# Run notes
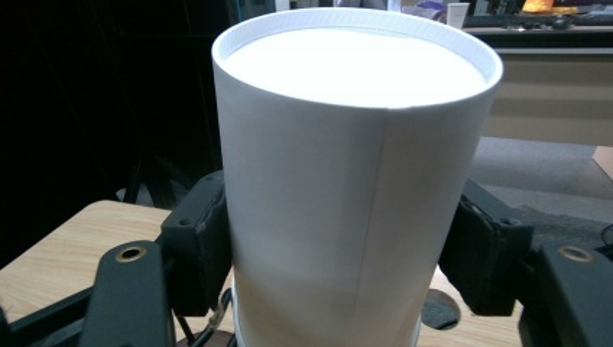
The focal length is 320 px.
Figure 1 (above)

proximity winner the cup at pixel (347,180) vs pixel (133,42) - the cup at pixel (347,180)
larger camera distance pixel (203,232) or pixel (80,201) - pixel (80,201)
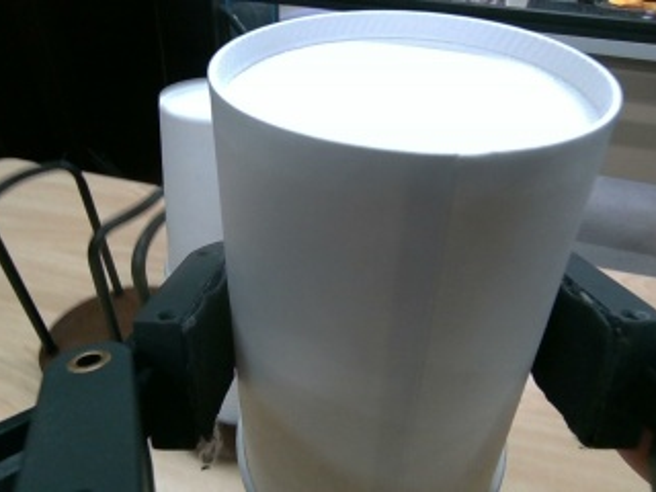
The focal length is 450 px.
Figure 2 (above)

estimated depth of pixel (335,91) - 6.5 centimetres
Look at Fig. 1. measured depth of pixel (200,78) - 120.4 centimetres
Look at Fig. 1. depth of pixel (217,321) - 32.4 centimetres
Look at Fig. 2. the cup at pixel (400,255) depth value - 5.1 centimetres
